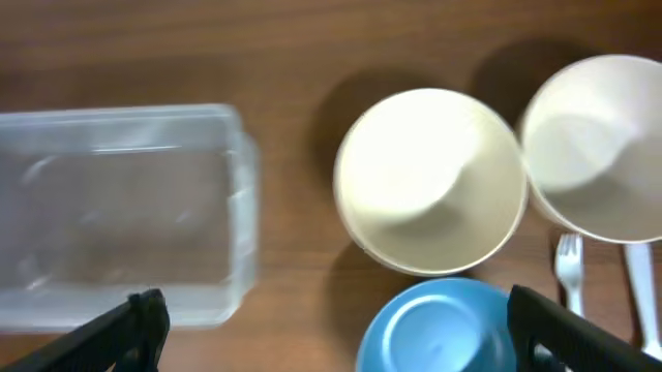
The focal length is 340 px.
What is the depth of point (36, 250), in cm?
38.9
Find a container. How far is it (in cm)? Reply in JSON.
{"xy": [129, 180], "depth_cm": 39.0}
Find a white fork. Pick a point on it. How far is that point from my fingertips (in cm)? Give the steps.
Where the fingertips would meet: pixel (327, 308), depth ≈ 9.5 cm
White fork: pixel (569, 268), depth ≈ 34.0 cm
Forward = object depth − fingertip depth = 34.0 − 9.5 = 24.5 cm
Right of the fingertips ≈ 24.7 cm
Down from the fingertips ≈ 5.1 cm
Straight-line distance = √(forward² + right² + down²) = √(24.5² + 24.7² + 5.1²) = 35.2 cm
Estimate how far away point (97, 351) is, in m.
0.068
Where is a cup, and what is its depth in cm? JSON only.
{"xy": [430, 175], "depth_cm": 36.5}
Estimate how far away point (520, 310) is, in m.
0.088
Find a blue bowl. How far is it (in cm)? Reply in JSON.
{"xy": [438, 330], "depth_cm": 34.8}
